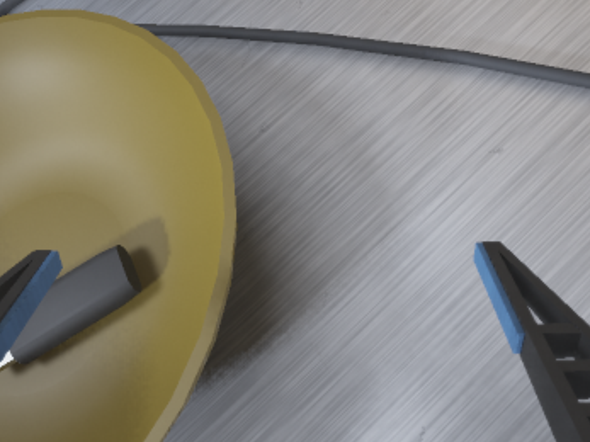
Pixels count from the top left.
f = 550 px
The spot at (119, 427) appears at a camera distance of 5.8 inches.
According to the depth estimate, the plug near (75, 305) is 6.4 inches from the camera.
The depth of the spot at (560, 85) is 6.3 inches.
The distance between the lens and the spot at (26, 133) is 7.7 inches.
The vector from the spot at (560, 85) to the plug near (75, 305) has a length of 6.2 inches.
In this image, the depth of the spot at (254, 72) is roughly 7.5 inches.
